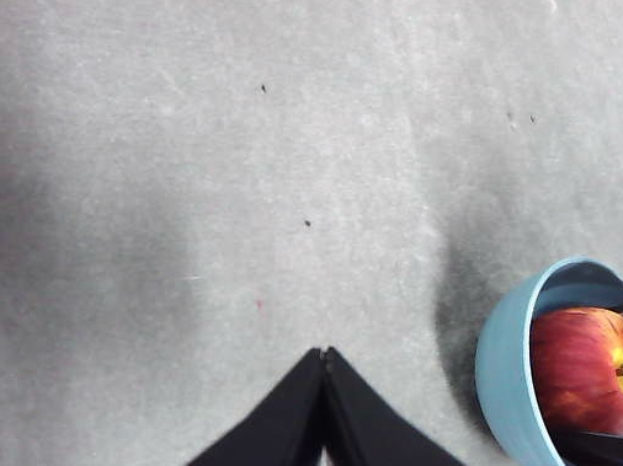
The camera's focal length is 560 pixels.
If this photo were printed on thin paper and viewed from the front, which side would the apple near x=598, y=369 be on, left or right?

right

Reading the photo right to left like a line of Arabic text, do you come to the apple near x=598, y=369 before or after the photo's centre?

before

